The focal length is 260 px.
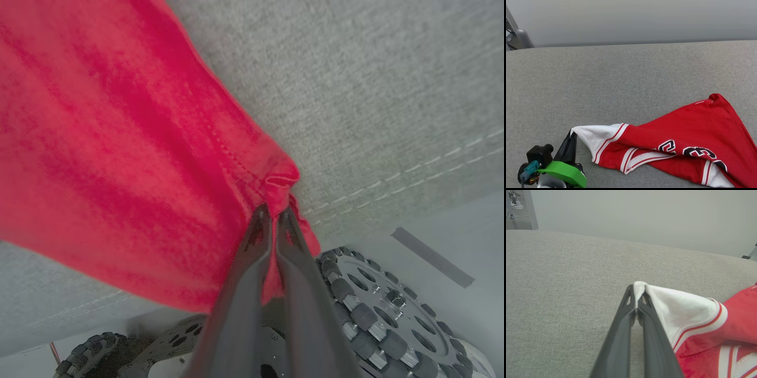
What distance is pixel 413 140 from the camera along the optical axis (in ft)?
0.292

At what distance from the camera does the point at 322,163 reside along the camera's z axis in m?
0.097

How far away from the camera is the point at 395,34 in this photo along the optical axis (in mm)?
77

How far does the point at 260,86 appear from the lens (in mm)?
89

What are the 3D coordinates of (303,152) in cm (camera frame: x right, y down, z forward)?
(2.0, -1.4, 9.7)

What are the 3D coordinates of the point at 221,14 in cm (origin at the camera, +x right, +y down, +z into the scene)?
(-1.0, -5.6, 8.3)

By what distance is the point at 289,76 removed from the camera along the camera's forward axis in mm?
86

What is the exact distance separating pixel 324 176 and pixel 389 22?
54 mm

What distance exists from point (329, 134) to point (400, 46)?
3.5cm

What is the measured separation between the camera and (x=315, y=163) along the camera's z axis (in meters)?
0.098

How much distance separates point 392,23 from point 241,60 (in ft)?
0.159

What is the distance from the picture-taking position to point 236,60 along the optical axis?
8.6 cm

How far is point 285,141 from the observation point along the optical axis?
9.5cm

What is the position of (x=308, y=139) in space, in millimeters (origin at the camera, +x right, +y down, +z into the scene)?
(21, -19, 95)

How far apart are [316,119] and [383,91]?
24 millimetres

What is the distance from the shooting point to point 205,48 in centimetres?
8.5

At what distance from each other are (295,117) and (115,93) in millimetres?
66

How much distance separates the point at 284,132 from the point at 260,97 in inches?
0.58
